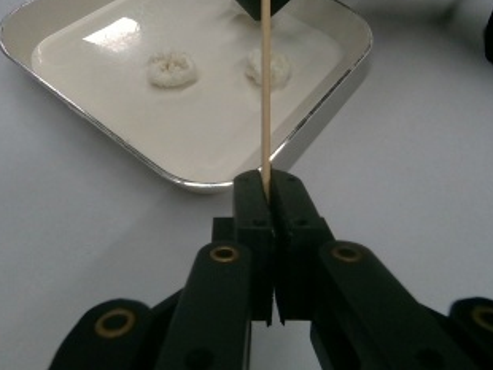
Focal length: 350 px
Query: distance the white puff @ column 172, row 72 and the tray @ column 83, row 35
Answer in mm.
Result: About 63 millimetres.
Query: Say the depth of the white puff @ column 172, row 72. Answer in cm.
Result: The white puff @ column 172, row 72 sits about 16.8 centimetres away.
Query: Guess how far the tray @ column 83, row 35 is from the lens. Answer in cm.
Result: Somewhere near 19.0 centimetres.
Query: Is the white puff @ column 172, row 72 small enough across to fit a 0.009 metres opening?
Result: Nope.
